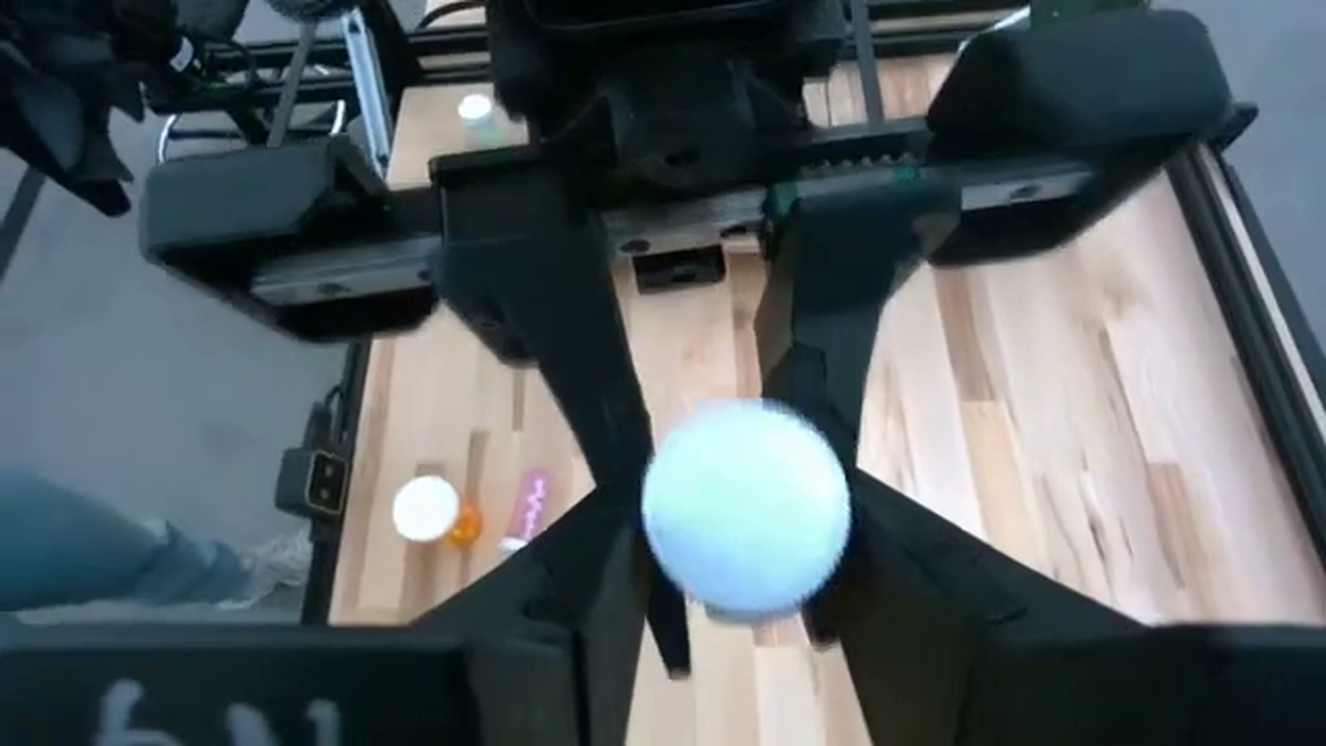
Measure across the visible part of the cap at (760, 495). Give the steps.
Real span ≈ 2.7 cm
Opposite edges: (673, 582), (823, 433)
Apparent span = √((823 - 673)² + (582 - 433)²) = 211 px
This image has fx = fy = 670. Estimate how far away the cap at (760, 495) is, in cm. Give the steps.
Distance from the camera = focal length · real span / apparent span = 670 · 2.7 / 211 = 8.6 cm
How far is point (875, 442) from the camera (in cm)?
52.7
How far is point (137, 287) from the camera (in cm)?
164.4
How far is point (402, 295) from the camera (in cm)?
14.7
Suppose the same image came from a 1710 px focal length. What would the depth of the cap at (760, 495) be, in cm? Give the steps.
Distance from the camera = focal length · real span / apparent span = 1710 · 2.7 / 211 = 21.9 cm
